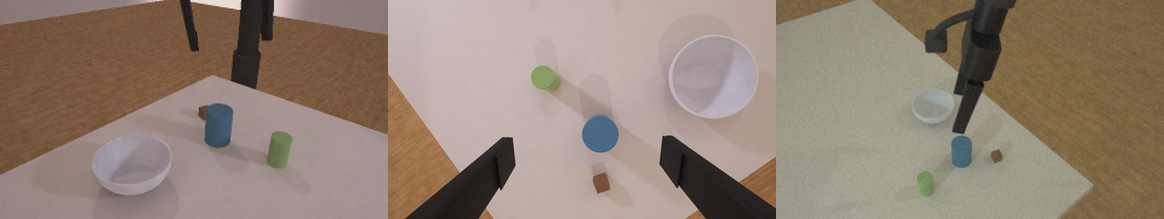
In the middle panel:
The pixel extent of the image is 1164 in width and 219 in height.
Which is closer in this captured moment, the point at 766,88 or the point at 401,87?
the point at 766,88

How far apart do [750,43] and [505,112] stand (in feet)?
1.348

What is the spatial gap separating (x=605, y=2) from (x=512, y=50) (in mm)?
177

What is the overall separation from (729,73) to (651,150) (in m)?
0.165

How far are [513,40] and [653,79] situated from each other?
0.243m

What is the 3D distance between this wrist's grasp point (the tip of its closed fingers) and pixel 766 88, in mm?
329

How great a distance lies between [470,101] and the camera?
0.348 m

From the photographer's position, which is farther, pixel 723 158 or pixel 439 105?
pixel 439 105

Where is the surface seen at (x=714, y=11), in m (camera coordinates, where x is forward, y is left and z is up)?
(0.312, -0.208, 0.155)

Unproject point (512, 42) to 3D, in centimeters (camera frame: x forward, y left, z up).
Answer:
(34.0, 12.0, 11.7)

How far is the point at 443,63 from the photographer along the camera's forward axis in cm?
35.1

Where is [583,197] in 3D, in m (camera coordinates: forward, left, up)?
(0.333, -0.003, -0.148)

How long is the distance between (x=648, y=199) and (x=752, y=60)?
252 mm

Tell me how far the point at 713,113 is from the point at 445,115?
0.438 meters

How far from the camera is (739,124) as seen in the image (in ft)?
1.020

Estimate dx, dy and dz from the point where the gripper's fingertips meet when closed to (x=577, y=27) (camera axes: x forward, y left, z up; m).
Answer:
(0.182, 0.012, 0.169)

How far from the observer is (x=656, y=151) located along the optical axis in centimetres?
32.2

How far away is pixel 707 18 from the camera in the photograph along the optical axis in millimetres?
313

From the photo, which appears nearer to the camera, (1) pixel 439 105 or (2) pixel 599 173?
(2) pixel 599 173

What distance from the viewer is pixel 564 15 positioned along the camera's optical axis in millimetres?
332

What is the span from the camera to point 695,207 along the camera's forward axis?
318mm

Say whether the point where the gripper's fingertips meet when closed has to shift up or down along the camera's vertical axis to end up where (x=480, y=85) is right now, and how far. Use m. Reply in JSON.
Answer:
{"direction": "up", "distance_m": 0.074}

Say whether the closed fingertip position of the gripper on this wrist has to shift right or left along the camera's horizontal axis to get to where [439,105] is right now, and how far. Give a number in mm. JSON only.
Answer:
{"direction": "left", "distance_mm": 258}

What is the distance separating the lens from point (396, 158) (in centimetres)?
113.7

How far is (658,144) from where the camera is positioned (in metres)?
0.322
